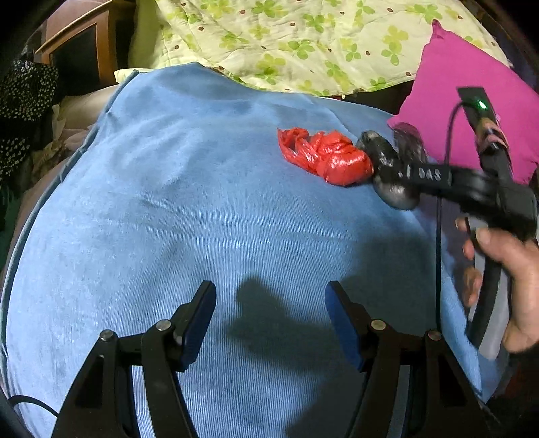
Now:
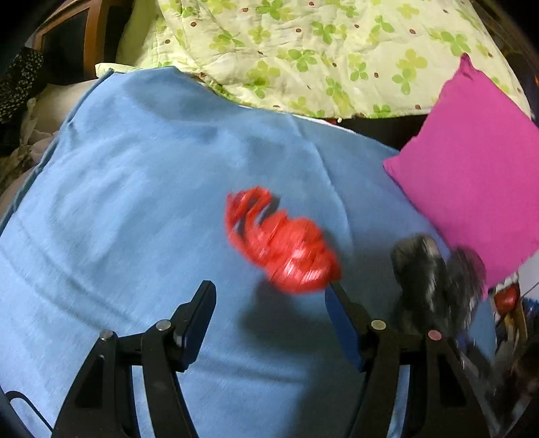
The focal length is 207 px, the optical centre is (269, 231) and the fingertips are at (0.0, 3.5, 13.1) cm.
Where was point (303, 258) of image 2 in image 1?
[343, 153]
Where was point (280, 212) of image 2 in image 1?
[319, 132]
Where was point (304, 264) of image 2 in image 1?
[345, 156]
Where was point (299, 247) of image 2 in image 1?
[338, 147]
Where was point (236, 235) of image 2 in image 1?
[291, 152]
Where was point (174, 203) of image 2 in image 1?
[232, 143]
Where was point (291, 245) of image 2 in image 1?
[332, 147]
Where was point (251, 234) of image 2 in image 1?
[302, 149]
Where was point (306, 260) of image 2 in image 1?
[346, 154]
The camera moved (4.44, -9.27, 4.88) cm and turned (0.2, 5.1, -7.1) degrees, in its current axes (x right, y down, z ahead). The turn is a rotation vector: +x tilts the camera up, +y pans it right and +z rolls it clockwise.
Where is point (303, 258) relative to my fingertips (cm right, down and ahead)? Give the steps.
Same point in image 1: (343, 153)
Lens distortion: too large to triangulate
Estimated depth ≈ 15.2 cm
Right of the camera = (x − centre x) × depth / focal length = (303 − 269) × 15.2 / 207 = 2.5 cm
Down from the camera = (y − centre y) × depth / focal length = (258 − 231) × 15.2 / 207 = 2.0 cm
Offset = (right, down, depth) − fingertips = (2.5, 2.0, 15.2) − (0.0, 3.5, 13.1) = (2.5, -1.5, 2.1) cm
Between the fingers? no
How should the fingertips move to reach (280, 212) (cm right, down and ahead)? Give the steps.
Same point in image 1: (319, 132)
Lens distortion: too large to triangulate
Estimated depth ≈ 17.6 cm
Right of the camera = (x − centre x) × depth / focal length = (280 − 269) × 17.6 / 207 = 0.9 cm
Down from the camera = (y − centre y) × depth / focal length = (212 − 231) × 17.6 / 207 = -1.6 cm
Offset = (right, down, depth) − fingertips = (0.9, -1.6, 17.6) − (0.0, 3.5, 13.1) = (0.9, -5.1, 4.5) cm
Between the fingers? no
